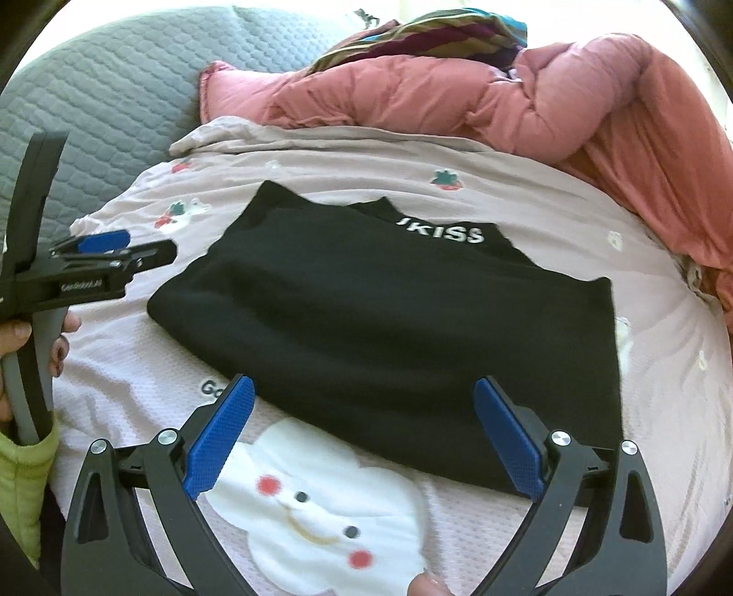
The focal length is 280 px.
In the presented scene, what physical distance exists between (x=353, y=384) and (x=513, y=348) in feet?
0.367

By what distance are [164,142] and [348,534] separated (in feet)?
2.997

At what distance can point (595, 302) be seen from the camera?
0.203 m

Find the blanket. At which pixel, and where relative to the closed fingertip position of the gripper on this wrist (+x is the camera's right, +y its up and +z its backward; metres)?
(320, 504), offset (-0.025, -0.075, 0.005)

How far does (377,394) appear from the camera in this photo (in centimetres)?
16.5

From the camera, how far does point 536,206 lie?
1.134ft

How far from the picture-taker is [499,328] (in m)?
0.186

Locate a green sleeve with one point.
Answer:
[23, 481]

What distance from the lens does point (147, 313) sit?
0.208 metres

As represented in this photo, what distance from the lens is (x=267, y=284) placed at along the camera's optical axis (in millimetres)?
217

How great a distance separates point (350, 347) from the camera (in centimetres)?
18.0

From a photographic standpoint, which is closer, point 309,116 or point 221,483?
point 221,483

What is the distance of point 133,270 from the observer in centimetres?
13.1

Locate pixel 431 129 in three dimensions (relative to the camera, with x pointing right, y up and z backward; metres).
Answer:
(0.125, 0.321, -0.442)

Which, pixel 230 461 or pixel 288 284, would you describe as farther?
pixel 288 284

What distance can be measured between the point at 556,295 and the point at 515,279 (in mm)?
44

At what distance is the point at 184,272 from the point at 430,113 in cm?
47.0

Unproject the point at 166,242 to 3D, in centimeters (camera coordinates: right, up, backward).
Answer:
(-14.0, 4.2, -16.0)

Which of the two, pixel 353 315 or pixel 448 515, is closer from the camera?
pixel 448 515
